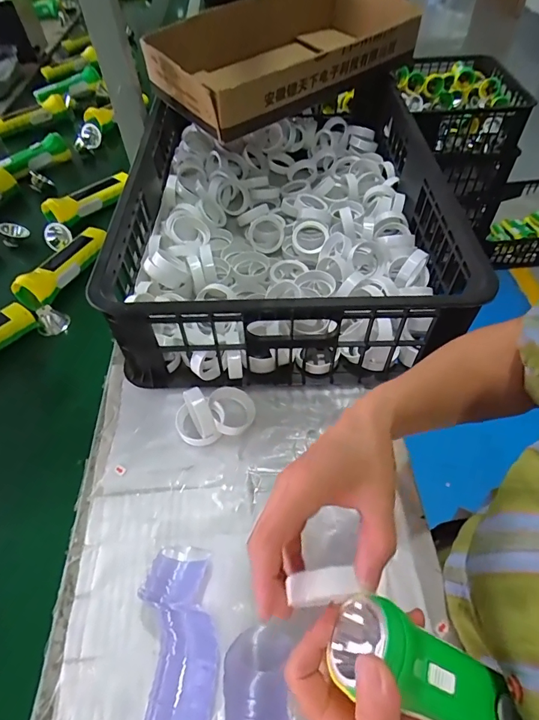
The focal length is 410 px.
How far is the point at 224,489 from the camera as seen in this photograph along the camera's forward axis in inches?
16.52

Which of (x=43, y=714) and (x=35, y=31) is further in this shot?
(x=35, y=31)

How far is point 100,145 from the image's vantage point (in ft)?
2.97

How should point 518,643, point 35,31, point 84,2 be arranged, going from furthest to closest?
point 35,31, point 84,2, point 518,643

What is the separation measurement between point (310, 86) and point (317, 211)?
0.612ft

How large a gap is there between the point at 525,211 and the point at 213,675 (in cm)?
256.6

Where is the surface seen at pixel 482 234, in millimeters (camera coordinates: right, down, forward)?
(833, -489, 1620)

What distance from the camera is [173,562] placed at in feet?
1.13

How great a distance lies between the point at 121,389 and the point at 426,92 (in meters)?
1.24

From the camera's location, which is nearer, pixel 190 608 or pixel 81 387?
pixel 190 608

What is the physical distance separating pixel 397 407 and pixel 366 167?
0.55 metres

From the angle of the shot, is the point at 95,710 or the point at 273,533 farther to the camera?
the point at 95,710

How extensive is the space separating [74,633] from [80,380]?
361mm

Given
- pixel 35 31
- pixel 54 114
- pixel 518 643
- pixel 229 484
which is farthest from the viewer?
pixel 35 31

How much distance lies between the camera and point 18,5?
3.759ft

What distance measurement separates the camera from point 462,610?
1.084ft

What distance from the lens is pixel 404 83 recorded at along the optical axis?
1.12m

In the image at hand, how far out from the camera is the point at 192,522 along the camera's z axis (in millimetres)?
400

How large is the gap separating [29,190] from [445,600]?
0.91 m

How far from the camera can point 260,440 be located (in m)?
0.45

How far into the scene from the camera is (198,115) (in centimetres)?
60.0

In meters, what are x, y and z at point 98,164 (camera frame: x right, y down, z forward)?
(-0.386, -0.439, 0.935)

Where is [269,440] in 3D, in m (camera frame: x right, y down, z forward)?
(0.000, 0.086, 0.443)
